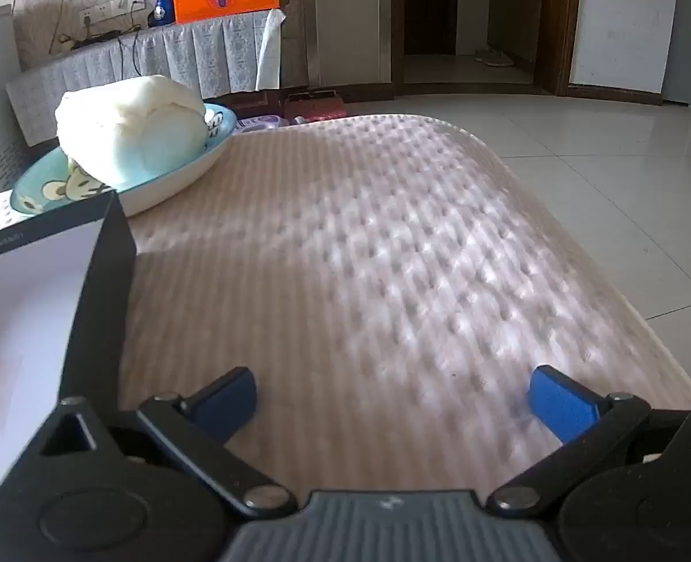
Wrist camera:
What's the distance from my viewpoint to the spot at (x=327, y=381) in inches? 6.6 inches
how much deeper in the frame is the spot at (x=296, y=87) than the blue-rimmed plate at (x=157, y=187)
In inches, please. 60.4 inches
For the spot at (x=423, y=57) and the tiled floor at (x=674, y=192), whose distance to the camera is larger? The spot at (x=423, y=57)
